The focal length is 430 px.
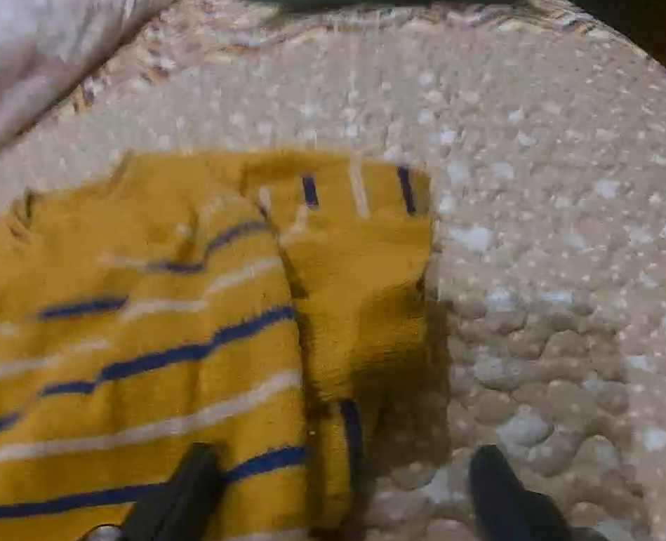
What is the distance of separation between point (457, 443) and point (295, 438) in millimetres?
63

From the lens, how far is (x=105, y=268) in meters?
0.19

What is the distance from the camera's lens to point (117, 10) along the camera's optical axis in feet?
2.38

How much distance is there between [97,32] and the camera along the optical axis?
662 mm

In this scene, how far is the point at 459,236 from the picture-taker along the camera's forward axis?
0.21m

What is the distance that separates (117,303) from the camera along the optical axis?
172 millimetres

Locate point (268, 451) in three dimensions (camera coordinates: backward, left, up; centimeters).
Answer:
(-11.1, 1.8, -4.9)

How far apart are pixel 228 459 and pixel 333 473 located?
0.03m

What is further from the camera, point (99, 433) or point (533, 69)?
point (533, 69)

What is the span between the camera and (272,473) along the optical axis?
0.11 meters

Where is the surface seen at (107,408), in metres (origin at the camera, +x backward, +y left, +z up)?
(-0.128, 0.078, -0.045)

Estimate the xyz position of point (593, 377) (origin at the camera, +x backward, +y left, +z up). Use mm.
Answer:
(-145, -103, -39)

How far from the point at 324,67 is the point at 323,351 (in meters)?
0.34

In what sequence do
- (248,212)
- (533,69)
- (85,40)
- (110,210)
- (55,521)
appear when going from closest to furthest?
(55,521) → (248,212) → (110,210) → (533,69) → (85,40)

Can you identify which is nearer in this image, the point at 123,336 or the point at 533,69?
the point at 123,336

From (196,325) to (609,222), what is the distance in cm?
21.0

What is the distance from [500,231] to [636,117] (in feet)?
0.68

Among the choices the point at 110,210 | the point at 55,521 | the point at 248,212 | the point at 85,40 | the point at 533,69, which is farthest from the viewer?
the point at 85,40

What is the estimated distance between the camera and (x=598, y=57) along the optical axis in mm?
370

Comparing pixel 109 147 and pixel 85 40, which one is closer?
pixel 109 147

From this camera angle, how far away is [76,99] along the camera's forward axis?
1.827 feet

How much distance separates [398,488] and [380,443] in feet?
0.06

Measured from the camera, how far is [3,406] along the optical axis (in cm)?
14.1
